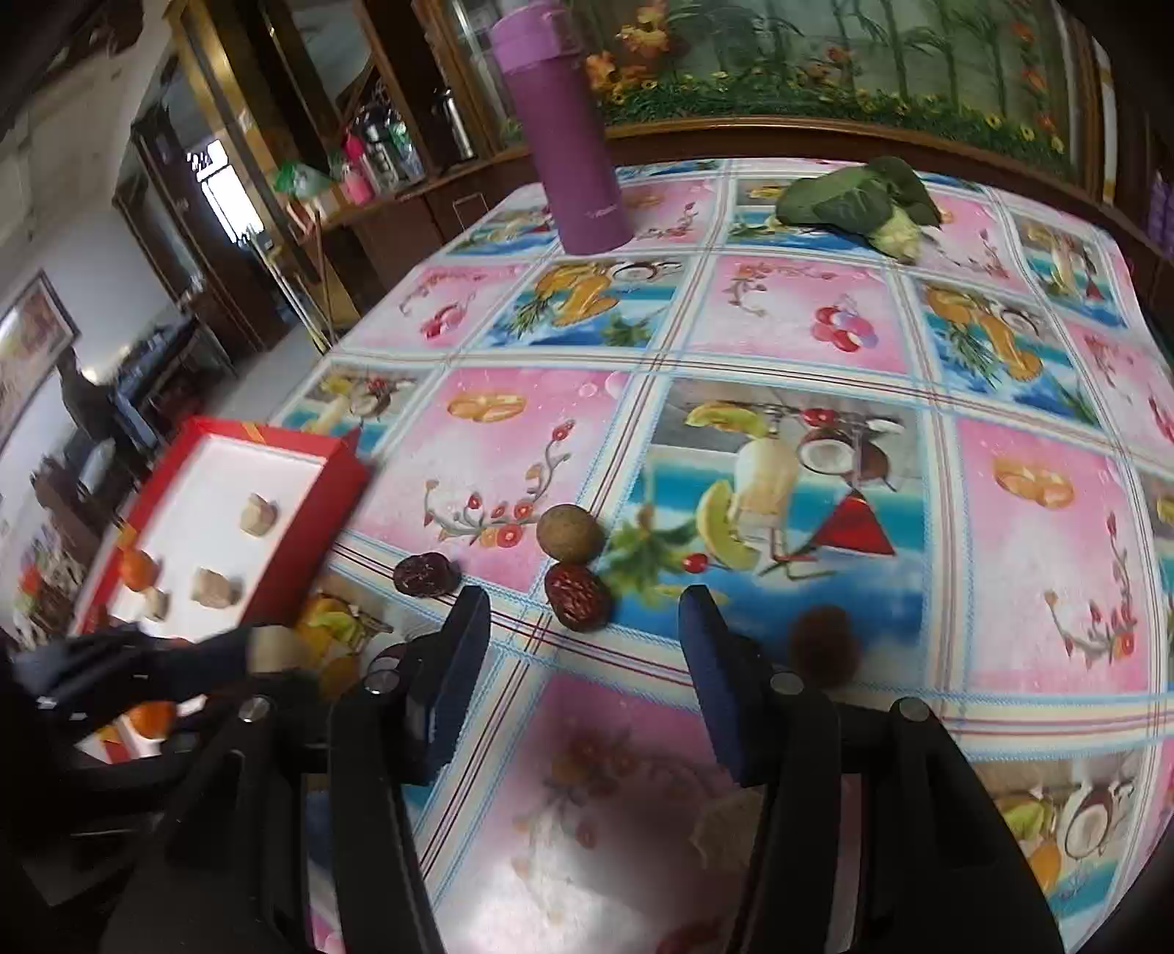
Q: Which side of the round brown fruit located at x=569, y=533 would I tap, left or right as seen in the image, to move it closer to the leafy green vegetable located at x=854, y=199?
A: left
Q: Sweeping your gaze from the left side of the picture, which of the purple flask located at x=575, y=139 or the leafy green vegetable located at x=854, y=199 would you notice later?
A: the leafy green vegetable
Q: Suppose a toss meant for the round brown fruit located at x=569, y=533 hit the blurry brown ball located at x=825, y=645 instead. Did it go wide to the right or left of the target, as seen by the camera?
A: right
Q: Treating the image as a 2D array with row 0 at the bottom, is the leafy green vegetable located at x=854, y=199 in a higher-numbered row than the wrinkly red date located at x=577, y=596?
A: yes
